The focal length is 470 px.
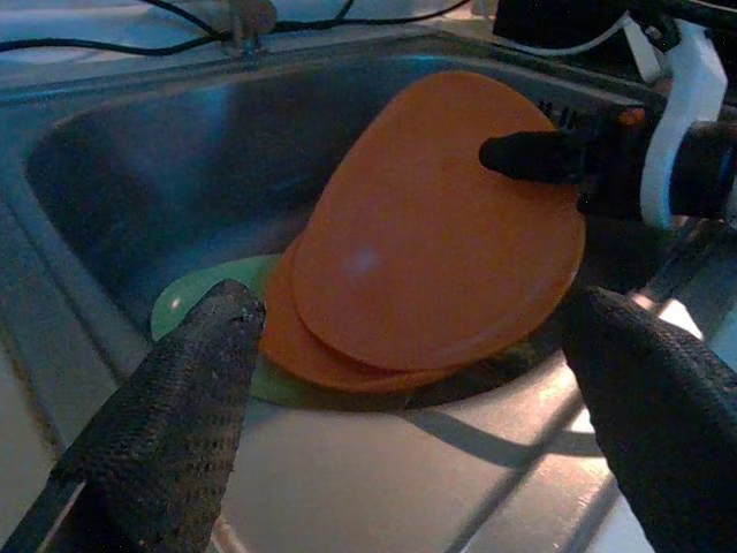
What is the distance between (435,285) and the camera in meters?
0.282

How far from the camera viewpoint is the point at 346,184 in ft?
1.161

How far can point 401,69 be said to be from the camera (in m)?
0.506

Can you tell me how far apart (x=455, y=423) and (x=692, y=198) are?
17.0cm

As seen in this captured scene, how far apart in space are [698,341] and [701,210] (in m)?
0.192

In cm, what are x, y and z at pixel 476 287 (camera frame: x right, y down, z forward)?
(5.8, 0.6, 27.0)

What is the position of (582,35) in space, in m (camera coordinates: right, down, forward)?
(0.222, -0.260, 0.508)

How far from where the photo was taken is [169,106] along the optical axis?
14.45 inches

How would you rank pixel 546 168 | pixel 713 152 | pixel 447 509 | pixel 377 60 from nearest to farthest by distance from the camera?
pixel 447 509 → pixel 713 152 → pixel 546 168 → pixel 377 60

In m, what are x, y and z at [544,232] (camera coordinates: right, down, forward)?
(0.095, -0.025, 0.267)

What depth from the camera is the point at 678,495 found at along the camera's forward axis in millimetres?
68

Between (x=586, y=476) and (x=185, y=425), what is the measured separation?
12.3 centimetres

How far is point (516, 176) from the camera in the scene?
11.06 inches

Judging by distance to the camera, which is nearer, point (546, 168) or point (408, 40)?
point (546, 168)

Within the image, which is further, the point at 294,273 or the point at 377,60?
the point at 377,60

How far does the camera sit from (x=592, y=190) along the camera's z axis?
0.846 ft

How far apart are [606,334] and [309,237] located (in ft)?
0.962

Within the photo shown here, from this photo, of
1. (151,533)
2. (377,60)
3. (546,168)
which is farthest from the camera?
(377,60)

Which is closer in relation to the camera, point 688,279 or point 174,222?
point 688,279

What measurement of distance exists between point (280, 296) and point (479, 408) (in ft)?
0.719

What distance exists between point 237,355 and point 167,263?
34.9 centimetres

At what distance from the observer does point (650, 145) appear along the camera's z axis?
0.760 ft

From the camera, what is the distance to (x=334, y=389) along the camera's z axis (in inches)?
11.02
